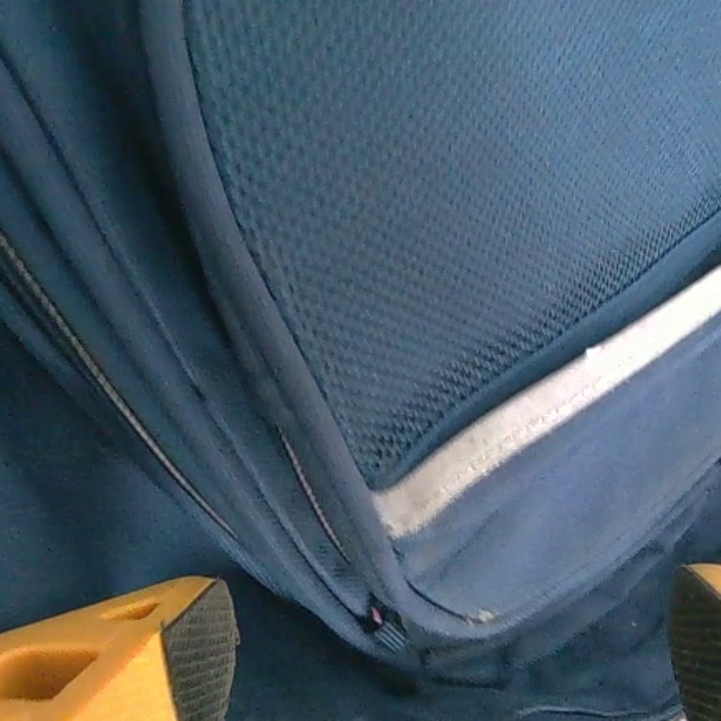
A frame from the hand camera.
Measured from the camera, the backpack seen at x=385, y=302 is 9.2 centimetres away.
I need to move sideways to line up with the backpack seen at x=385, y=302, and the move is 1.0 centimetres to the left.
